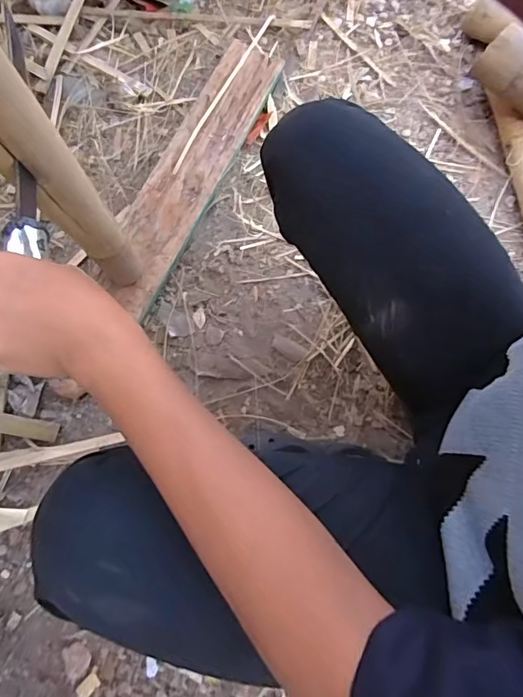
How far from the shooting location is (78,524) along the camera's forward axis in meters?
0.331

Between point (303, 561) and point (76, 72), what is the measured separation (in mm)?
930

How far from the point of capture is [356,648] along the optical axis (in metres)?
0.266

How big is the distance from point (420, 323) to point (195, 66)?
0.718 m

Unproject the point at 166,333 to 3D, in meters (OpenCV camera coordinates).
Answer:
(-0.162, -0.040, 0.755)

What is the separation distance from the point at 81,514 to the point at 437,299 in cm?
34.2

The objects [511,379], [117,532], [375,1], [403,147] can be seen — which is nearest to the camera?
[117,532]

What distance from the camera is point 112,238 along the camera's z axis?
55.5 centimetres

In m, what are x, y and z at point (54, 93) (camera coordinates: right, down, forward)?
(-0.404, -0.502, 0.774)

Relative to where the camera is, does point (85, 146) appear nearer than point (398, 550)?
No

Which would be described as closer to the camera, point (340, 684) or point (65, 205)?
point (340, 684)

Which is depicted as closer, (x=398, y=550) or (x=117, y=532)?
(x=117, y=532)

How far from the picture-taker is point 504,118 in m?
0.758

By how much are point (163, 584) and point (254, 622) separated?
7.2 cm

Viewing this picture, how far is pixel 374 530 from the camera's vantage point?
16.05 inches

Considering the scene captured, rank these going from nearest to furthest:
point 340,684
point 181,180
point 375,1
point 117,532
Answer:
1. point 340,684
2. point 117,532
3. point 181,180
4. point 375,1

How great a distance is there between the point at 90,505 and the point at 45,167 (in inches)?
11.25

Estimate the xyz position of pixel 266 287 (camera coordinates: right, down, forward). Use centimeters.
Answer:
(0.6, -11.9, 77.0)

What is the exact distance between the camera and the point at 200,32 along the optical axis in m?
0.815

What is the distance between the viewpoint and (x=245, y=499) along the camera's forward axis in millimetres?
290

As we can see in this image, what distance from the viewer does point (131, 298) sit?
713mm

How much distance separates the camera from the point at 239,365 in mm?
746

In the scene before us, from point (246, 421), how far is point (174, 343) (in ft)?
0.564
